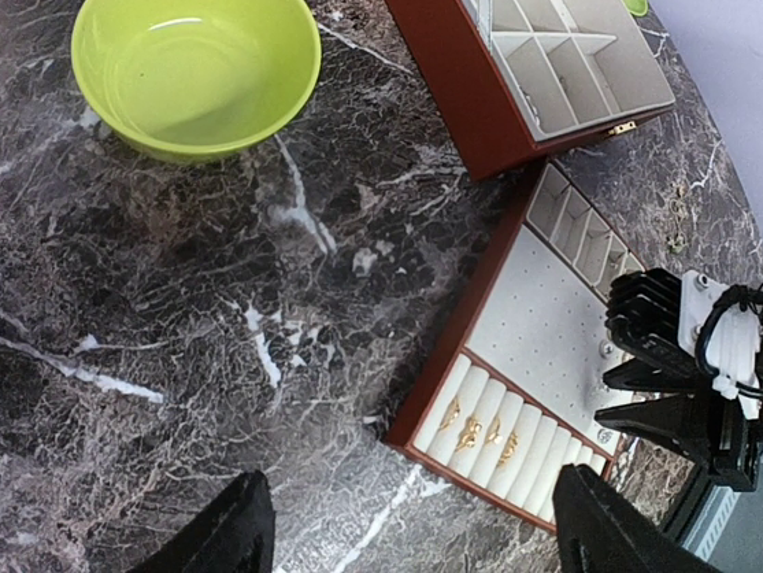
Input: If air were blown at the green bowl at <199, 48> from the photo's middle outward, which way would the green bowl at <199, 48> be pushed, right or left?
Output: Left
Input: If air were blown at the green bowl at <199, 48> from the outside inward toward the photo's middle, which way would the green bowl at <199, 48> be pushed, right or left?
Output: Right
